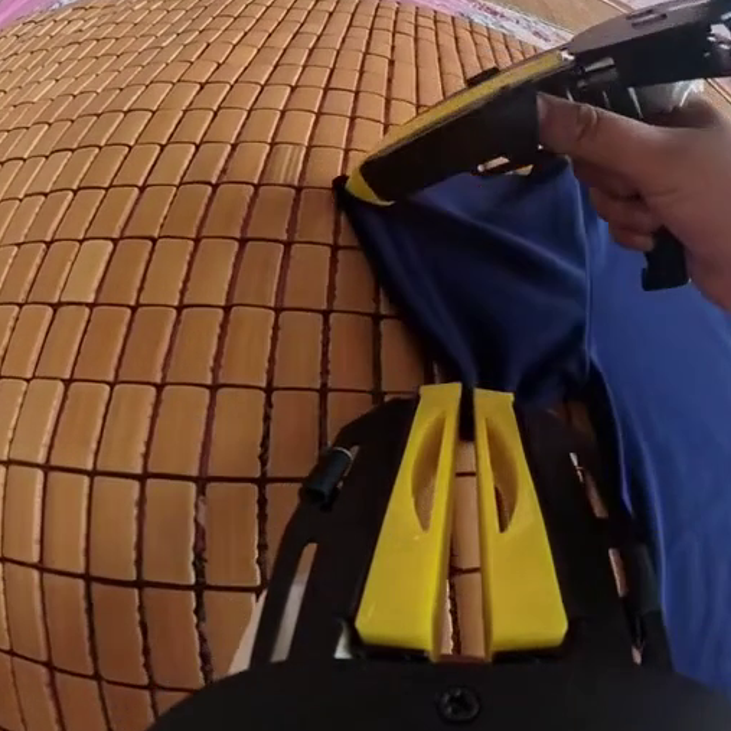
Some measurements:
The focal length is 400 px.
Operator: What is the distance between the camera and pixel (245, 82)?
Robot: I'd estimate 28.8 cm.
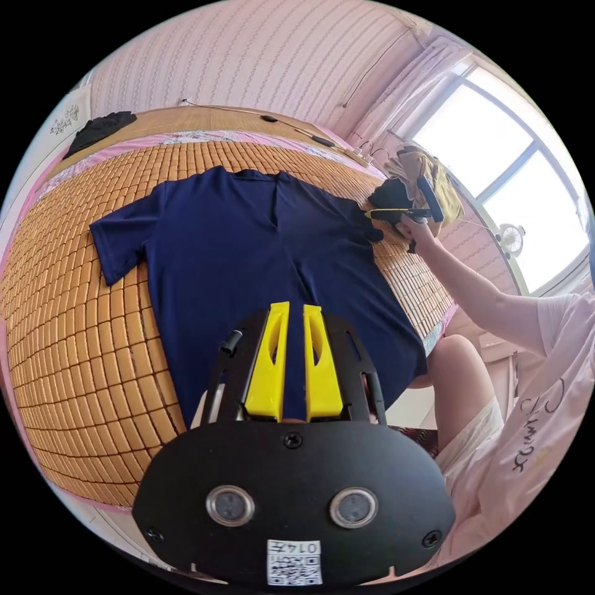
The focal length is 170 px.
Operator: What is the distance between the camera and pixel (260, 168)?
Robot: I'd estimate 42.2 cm.
